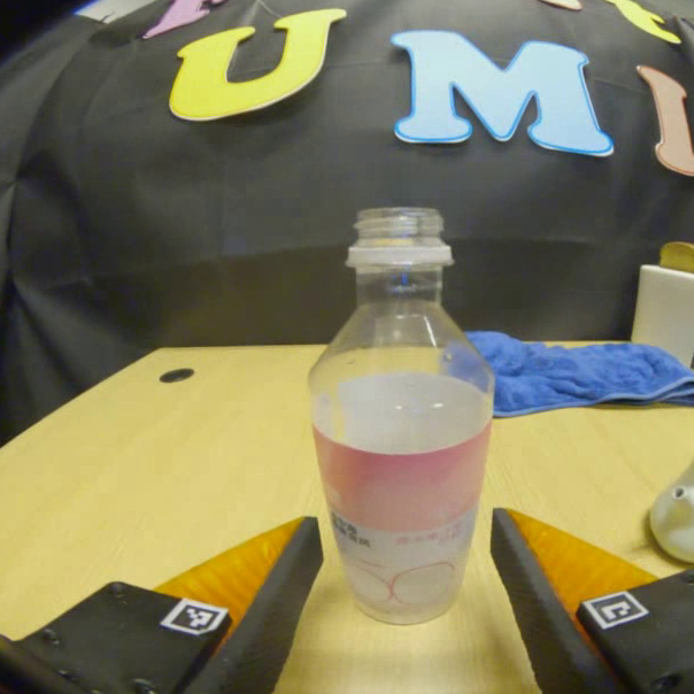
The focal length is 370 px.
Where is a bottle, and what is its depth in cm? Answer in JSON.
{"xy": [400, 382], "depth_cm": 10.3}
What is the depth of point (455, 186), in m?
0.51
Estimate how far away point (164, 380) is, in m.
0.50
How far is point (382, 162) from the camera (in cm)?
49.5
